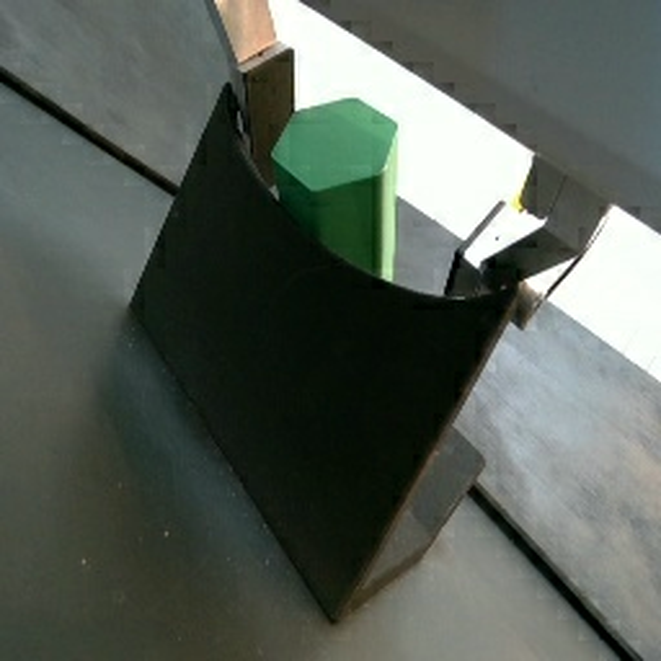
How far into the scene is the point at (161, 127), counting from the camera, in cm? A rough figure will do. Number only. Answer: 42
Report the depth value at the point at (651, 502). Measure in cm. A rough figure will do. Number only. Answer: 29
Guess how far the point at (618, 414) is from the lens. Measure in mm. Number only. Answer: 333
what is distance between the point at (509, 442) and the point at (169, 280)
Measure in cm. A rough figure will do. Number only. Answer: 27
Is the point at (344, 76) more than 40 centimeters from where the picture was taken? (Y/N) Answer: Y.
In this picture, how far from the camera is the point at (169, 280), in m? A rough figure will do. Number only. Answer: 0.15
